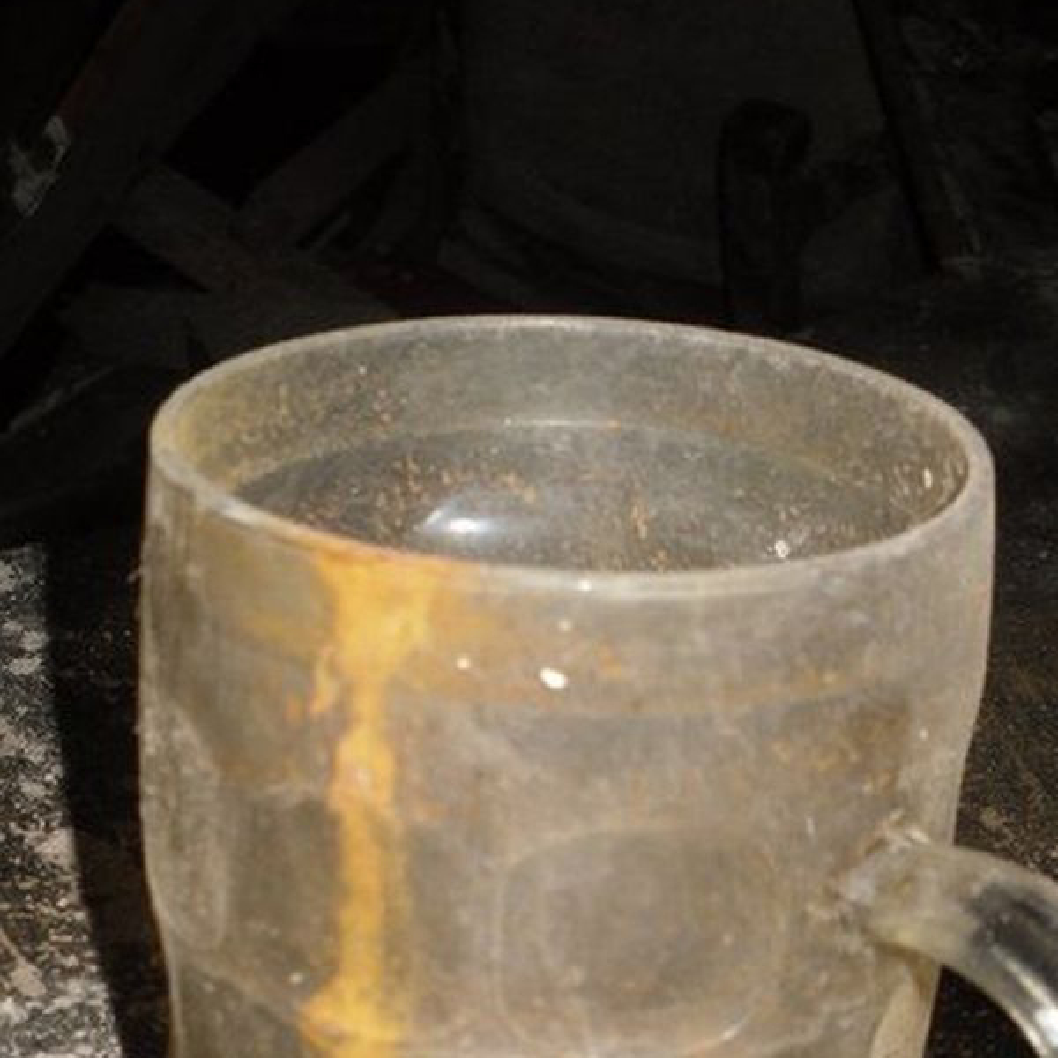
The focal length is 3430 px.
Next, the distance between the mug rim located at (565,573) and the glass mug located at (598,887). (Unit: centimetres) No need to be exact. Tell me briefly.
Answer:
I get 3 centimeters.
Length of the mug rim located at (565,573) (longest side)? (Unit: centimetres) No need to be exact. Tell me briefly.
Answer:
Around 9 centimeters, longest side.
